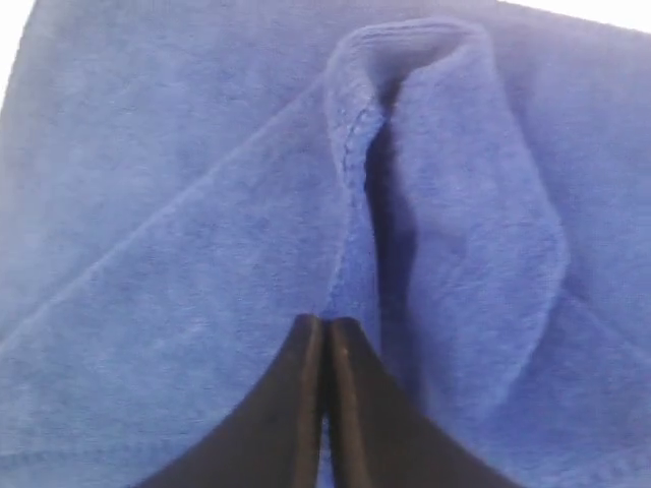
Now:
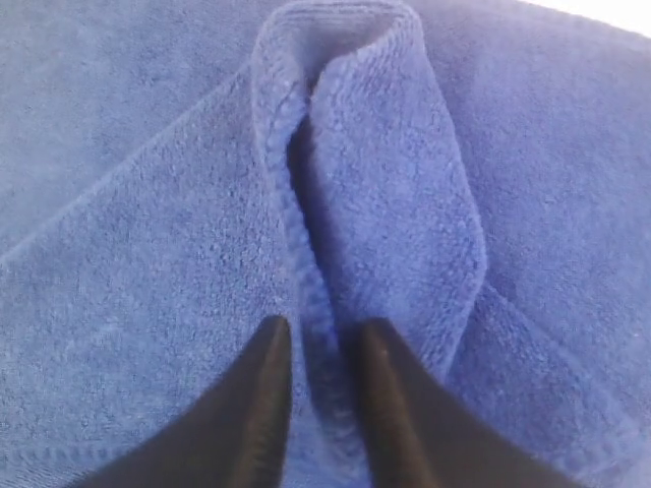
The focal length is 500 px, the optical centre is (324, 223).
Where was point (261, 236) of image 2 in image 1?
[335, 241]
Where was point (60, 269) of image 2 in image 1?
[149, 275]
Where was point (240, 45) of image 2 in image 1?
[311, 64]
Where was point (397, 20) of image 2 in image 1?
[465, 38]
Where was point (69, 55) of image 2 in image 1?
[151, 77]
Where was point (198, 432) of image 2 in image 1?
on the gripper
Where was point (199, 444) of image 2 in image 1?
on the gripper
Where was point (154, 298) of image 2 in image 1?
[236, 300]
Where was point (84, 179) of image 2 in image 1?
[169, 191]
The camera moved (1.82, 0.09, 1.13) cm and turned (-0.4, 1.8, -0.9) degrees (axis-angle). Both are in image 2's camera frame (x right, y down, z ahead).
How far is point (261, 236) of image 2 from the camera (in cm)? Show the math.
Match in image 1: (335, 241)
Lens distortion: small
Corrected for the turn = (335, 241) rotated by (0.4, -1.8, 0.9) degrees = (319, 238)
Disparity in x = 319 - 261 = 58 px
Pixels from centre = 319 - 324 = -5 px
Depth = (focal length · move right - pixels from centre · move ahead) / disparity = (500 · 1.82 - (-5) · 1.13) / 58 = (910 - (-5.65)) / 58 = 915.65 / 58 = 15.8 cm
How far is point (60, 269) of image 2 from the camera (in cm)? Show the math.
Match in image 1: (149, 275)
Lens distortion: small
Corrected for the turn = (149, 275) rotated by (0.4, -1.8, 0.9) degrees = (131, 269)
Disparity in x = 131 - 60 = 71 px
Pixels from centre = 131 - 324 = -193 px
Depth = (focal length · move right - pixels from centre · move ahead) / disparity = (500 · 1.82 - (-193) · 1.13) / 71 = (910 - (-218.09)) / 71 = 1128.09 / 71 = 15.9 cm
